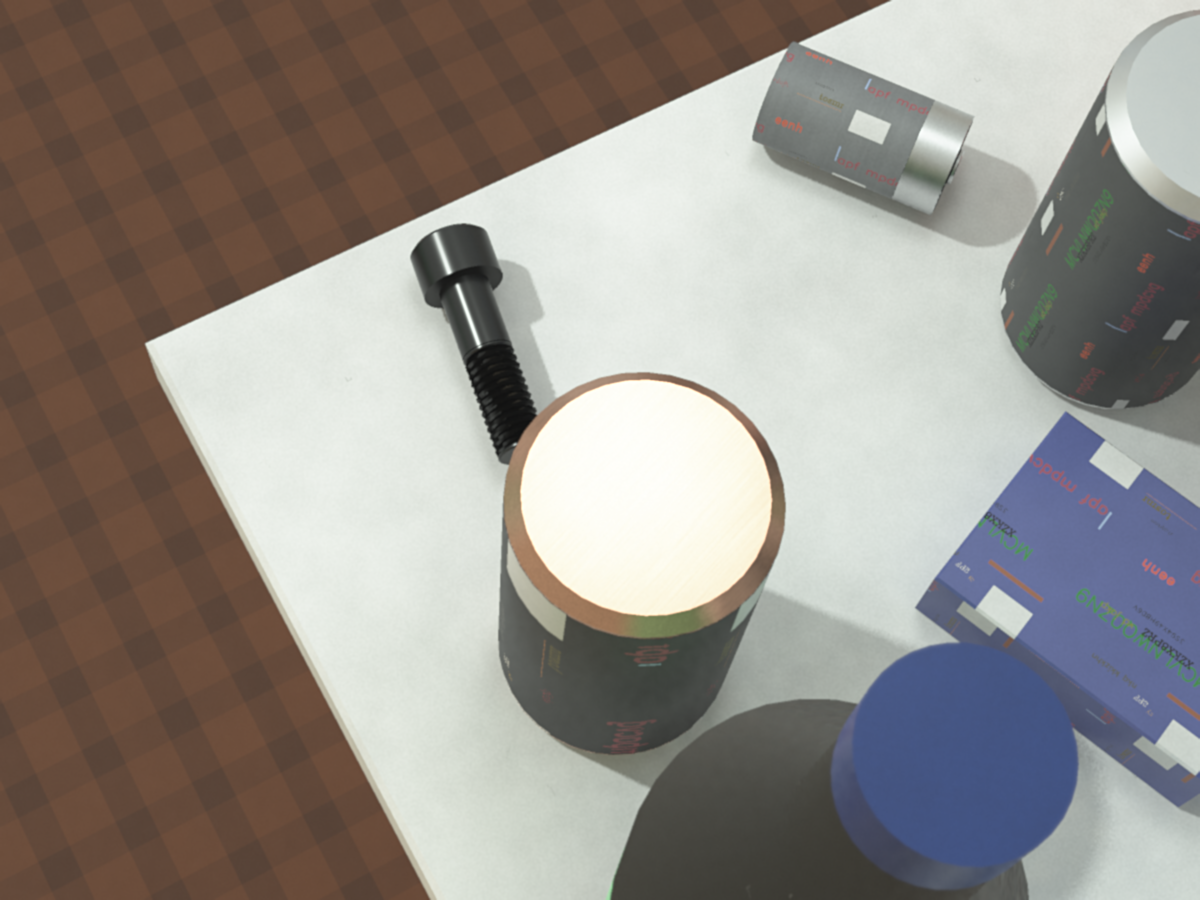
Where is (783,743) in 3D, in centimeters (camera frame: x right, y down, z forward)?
(3.2, 5.1, 35.1)

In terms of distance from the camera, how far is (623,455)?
473 millimetres

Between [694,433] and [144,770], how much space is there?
97.3cm

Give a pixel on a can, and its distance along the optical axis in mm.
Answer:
[632,558], 463 mm

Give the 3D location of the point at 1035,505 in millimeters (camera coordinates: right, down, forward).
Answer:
(123, 16, 575)

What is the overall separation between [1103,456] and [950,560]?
5.6 centimetres

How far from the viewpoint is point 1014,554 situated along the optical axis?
1.867 feet

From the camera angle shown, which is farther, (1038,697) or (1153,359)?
(1153,359)

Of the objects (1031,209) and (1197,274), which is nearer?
(1197,274)

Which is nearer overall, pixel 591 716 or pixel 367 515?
pixel 591 716

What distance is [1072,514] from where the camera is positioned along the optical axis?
57.4cm

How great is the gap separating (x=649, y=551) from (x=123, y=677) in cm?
99.2

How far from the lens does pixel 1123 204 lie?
0.524 m

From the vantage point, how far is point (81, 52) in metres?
1.569

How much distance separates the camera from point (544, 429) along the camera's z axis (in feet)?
1.555

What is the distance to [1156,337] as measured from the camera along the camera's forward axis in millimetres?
567

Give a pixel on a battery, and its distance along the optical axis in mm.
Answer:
(862, 128), 616 mm

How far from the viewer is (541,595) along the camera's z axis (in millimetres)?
465

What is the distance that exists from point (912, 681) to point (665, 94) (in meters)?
1.351
